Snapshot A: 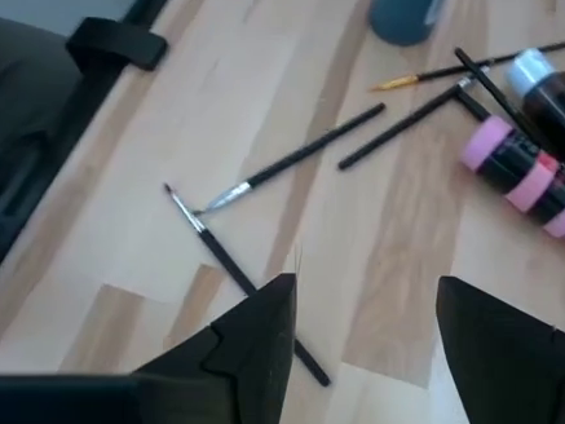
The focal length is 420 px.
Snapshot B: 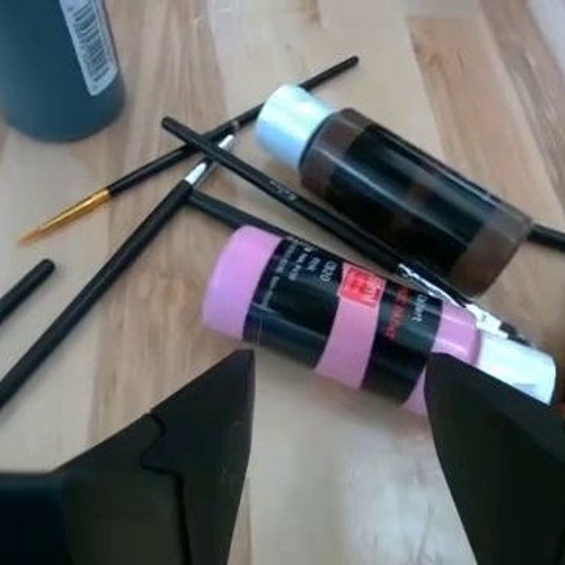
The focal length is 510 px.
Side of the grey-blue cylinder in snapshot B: left.
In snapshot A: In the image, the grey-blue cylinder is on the right.
